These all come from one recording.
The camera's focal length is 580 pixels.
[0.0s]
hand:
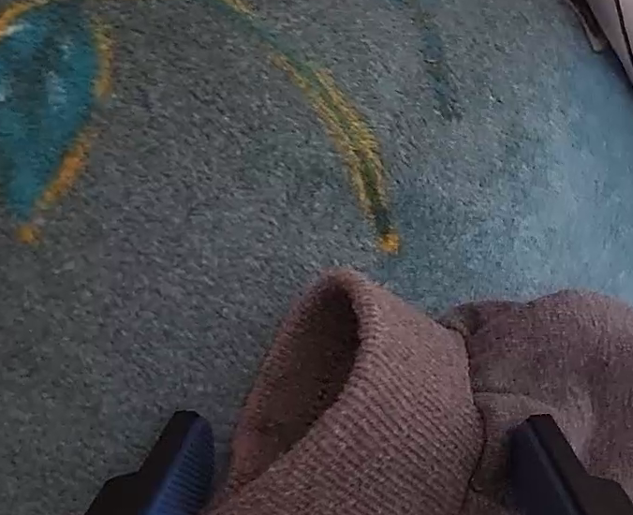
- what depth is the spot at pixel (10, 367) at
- about 10.2 cm
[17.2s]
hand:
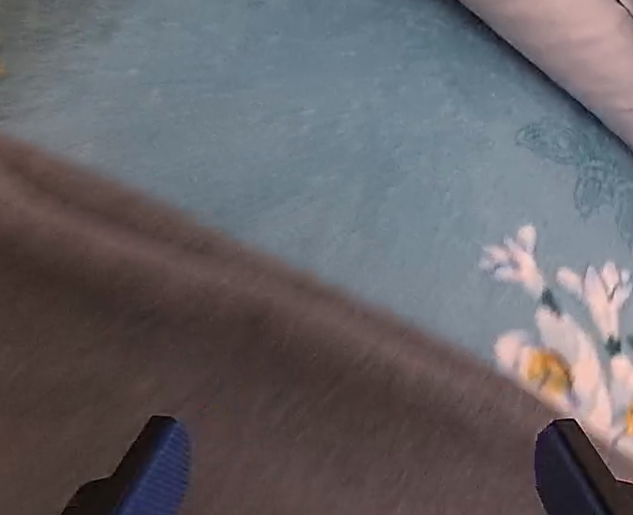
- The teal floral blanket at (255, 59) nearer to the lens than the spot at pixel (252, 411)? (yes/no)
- no
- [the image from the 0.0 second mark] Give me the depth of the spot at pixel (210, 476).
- about 10.8 cm
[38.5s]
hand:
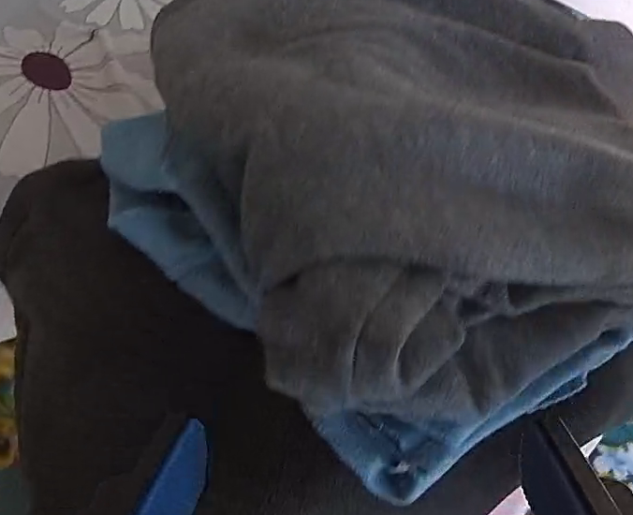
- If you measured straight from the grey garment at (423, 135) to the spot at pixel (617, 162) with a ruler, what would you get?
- about 7.3 cm
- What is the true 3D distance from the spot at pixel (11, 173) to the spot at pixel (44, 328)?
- about 15.8 cm
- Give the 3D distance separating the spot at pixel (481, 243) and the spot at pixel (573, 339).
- about 7.5 cm
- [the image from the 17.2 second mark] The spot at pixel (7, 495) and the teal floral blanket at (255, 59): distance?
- about 16.9 cm
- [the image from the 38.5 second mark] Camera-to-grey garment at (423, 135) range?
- about 12.2 cm
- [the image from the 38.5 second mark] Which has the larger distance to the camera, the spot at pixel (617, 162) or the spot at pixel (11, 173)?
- the spot at pixel (11, 173)
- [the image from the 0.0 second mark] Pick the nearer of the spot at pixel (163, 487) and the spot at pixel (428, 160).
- the spot at pixel (163, 487)
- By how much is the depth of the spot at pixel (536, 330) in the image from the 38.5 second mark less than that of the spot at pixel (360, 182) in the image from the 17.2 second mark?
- 4.3 cm
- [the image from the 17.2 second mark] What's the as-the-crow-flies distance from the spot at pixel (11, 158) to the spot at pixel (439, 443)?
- about 17.5 cm
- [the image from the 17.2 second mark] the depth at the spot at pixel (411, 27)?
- about 23.2 cm
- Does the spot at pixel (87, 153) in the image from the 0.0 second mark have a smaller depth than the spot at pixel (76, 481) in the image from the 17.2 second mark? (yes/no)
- yes
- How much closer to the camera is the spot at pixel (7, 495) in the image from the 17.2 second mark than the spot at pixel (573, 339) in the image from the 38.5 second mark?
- 3.2 cm
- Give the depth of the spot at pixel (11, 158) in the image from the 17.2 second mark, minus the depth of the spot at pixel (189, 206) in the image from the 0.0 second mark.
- 3.6 cm
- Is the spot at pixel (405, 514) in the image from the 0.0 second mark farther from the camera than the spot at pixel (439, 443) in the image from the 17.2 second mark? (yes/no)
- no
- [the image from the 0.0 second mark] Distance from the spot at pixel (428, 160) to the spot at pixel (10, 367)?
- about 12.1 cm
